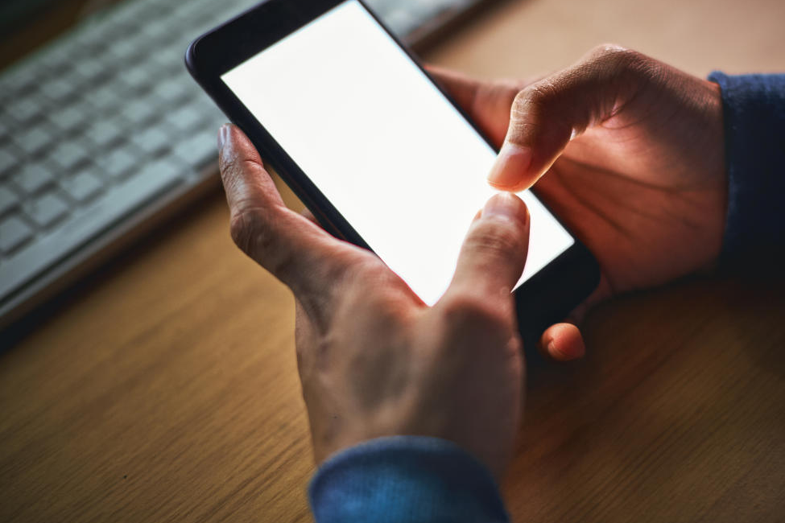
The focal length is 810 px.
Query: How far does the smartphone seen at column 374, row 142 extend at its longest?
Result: Approx. 13.2 cm.
